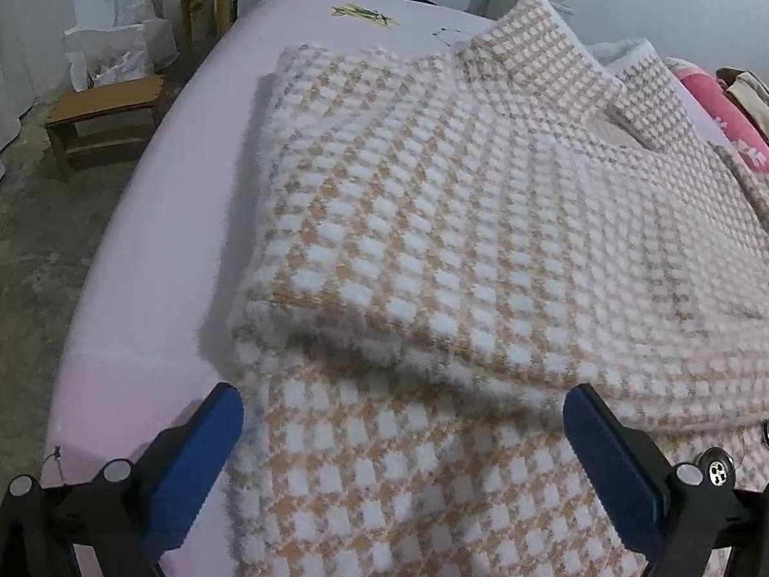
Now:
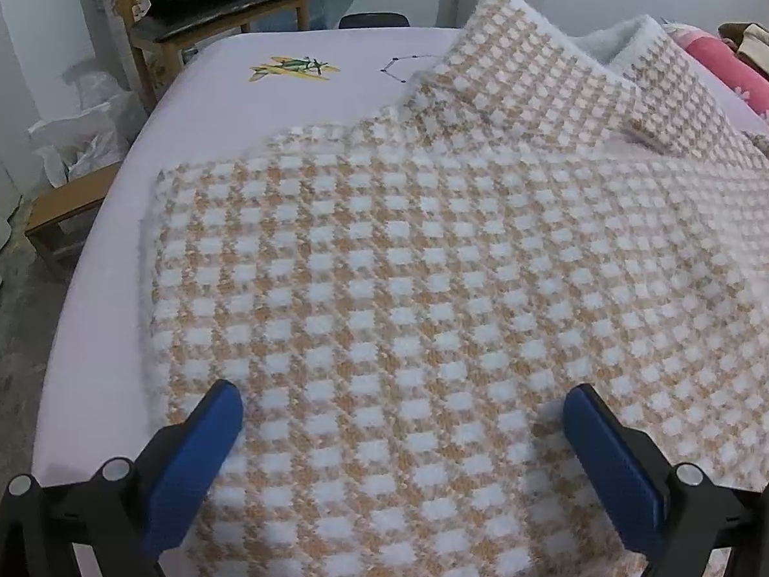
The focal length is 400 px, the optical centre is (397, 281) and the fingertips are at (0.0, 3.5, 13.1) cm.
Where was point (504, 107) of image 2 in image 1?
[525, 72]
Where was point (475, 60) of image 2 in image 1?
[510, 37]
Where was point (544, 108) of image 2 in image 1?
[551, 80]
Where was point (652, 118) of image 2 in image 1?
[631, 110]
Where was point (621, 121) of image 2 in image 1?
[606, 104]
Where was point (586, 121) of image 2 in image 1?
[581, 97]
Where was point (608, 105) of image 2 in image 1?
[598, 91]
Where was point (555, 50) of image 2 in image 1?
[568, 46]
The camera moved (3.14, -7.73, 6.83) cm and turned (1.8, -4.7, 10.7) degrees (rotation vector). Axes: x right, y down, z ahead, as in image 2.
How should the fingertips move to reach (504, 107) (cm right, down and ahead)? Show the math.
In image 1: (525, 72)
Lens distortion: too large to triangulate
Depth: about 20.4 cm
Right of the camera: about 6.0 cm
Down from the camera: about -9.8 cm
From the fingertips = (right, down, depth) - fingertips = (6.0, -9.8, 20.4) - (0.0, 3.5, 13.1) = (6.0, -13.3, 7.3) cm
Would closing now pinch that exact spot? no
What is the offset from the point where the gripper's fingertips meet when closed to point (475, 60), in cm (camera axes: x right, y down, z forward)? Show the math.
In image 1: (510, 37)
Lens distortion: too large to triangulate
Depth: about 20.4 cm
Right of the camera: about 4.5 cm
Down from the camera: about -12.8 cm
From the fingertips = (right, down, depth) - fingertips = (4.5, -12.8, 20.4) - (0.0, 3.5, 13.1) = (4.5, -16.3, 7.3) cm
Would closing now pinch that exact spot? no
